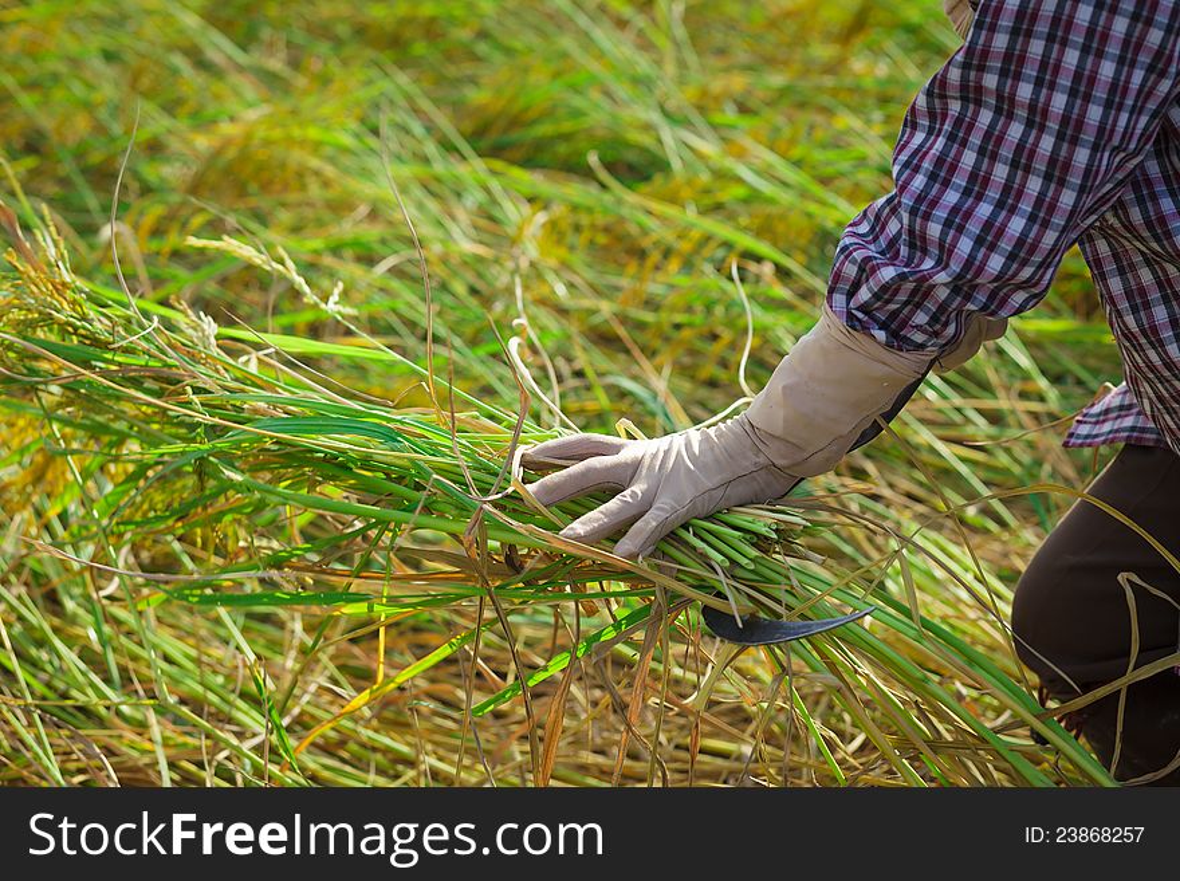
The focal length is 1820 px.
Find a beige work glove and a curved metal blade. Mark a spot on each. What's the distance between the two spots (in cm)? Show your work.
Beige work glove: pixel (731, 448), depth ≈ 129.8 cm
Curved metal blade: pixel (771, 628), depth ≈ 123.7 cm
Difference across the image ≈ 12.4 cm
Depth difference = 129.8 - 123.7 = 6.1 cm
Distance = √(difference across the image² + depth difference²) = √(12.4² + 6.1²) = 13.8 cm
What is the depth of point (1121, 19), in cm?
110.3
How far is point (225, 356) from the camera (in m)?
1.45
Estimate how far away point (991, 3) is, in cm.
112.7
